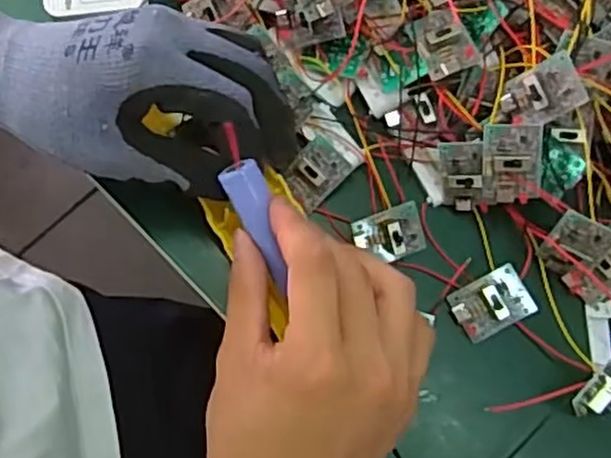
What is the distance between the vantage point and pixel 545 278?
0.35 meters

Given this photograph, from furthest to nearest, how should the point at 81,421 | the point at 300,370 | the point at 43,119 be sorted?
the point at 81,421 → the point at 43,119 → the point at 300,370

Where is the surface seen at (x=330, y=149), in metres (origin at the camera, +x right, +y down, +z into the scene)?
(0.012, -0.041, 0.365)

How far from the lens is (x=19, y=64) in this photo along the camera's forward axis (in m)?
0.31

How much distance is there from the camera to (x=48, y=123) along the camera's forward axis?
12.31 inches

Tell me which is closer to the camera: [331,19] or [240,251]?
[240,251]

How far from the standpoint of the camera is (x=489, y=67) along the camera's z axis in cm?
35.1

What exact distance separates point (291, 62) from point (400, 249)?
115 mm

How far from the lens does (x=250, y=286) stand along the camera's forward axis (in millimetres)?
312

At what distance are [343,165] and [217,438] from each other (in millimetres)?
148

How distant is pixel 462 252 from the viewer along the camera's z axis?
1.181 ft

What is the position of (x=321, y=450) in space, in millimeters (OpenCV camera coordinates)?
(6, 83, 272)

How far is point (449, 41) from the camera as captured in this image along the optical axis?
34.6cm

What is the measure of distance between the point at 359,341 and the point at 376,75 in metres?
0.15

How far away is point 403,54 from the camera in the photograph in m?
0.36

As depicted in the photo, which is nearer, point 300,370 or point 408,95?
point 300,370

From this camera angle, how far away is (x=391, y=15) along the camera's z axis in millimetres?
369

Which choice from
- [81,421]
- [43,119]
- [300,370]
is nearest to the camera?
[300,370]

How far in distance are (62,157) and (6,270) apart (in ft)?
0.75

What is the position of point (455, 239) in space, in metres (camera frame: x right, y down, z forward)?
(0.075, 0.005, 0.362)

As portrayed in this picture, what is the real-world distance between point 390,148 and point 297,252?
106 millimetres

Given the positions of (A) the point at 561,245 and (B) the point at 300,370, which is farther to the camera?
(A) the point at 561,245

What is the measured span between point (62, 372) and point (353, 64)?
0.848 ft
